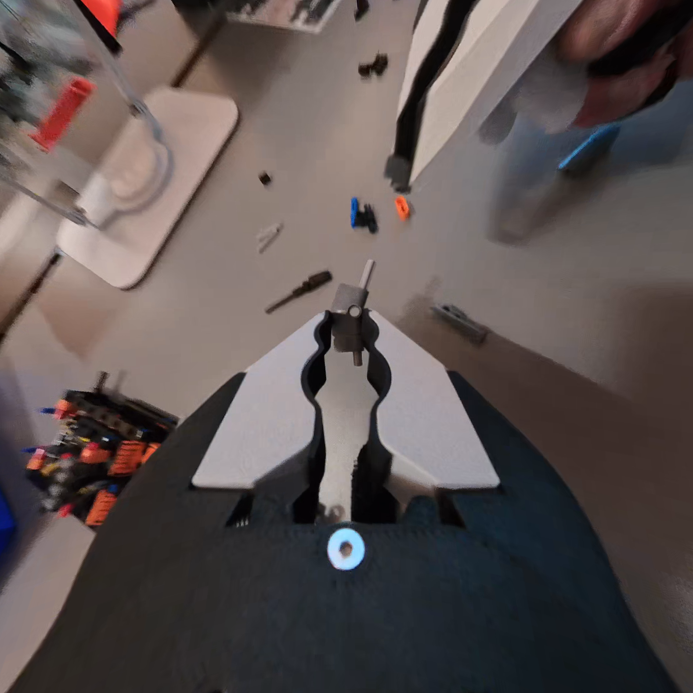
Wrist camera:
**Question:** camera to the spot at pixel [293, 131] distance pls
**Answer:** Roughly 0.27 metres

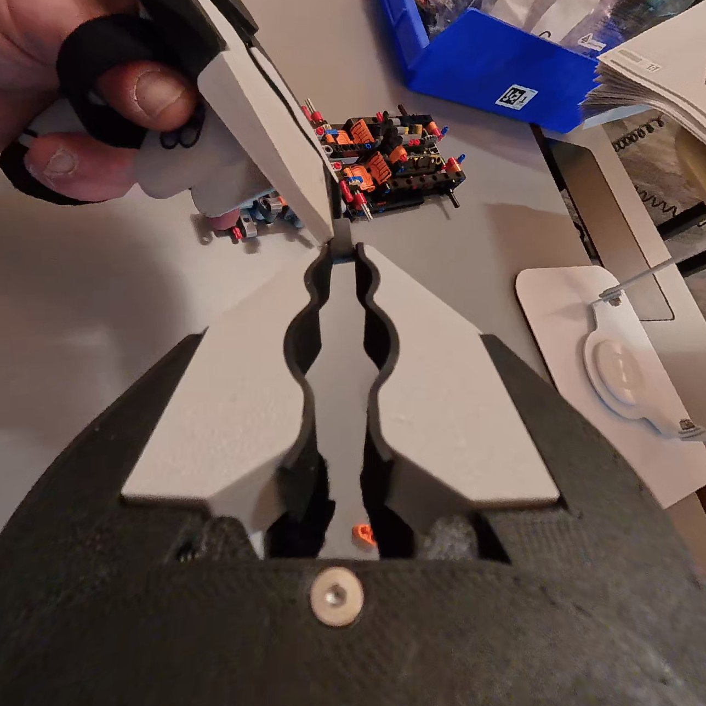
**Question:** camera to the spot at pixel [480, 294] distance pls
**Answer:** Roughly 0.39 metres

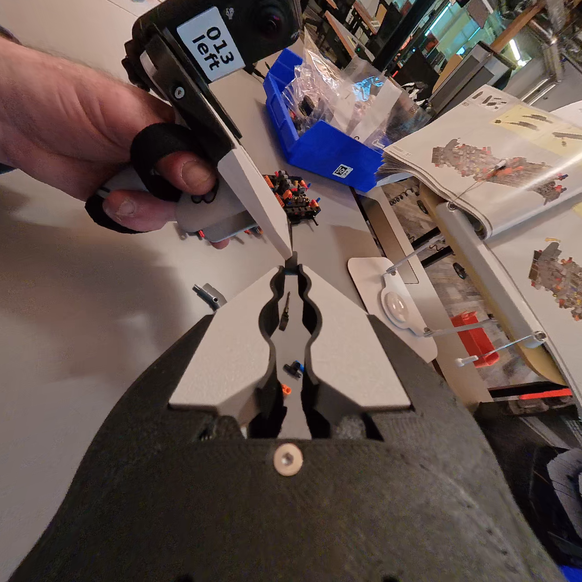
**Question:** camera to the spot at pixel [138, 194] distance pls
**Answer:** Roughly 0.16 metres

